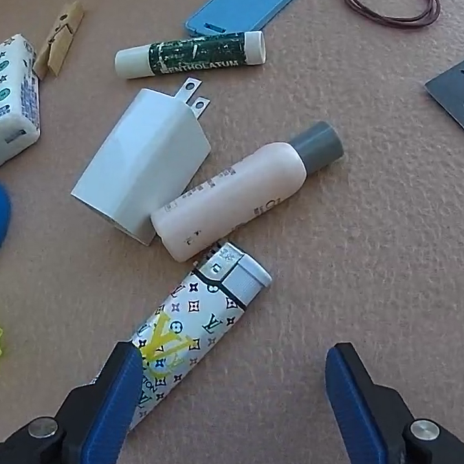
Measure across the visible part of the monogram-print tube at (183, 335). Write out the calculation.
Actual size ≈ 2.3 cm
Edges: (156, 310), (205, 356)
Size in pixels = √((205 − 156)² + (356 − 310)²) = 67 px
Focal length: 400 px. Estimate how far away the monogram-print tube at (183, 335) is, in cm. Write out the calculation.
Depth = focal length × actual size / size in pixels = 400 × 2.3 / 67 = 13.7 cm
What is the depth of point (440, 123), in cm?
14.3
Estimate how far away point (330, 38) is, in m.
0.17
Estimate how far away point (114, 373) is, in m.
0.10
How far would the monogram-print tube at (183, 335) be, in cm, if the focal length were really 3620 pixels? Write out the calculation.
Depth = focal length × actual size / size in pixels = 3620 × 2.3 / 67 = 124.3 cm
